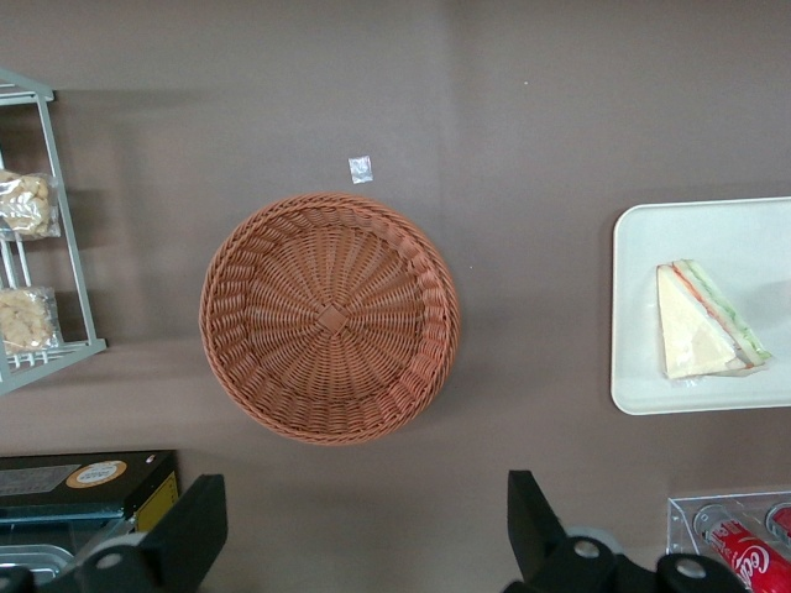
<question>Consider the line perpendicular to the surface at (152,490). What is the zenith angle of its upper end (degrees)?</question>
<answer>86°</answer>
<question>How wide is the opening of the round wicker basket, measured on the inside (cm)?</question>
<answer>27.4 centimeters</answer>
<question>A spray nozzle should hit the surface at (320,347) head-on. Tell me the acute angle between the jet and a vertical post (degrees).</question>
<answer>1°</answer>
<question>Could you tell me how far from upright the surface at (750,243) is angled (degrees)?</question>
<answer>89°</answer>
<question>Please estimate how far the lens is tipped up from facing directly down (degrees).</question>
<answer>8°</answer>
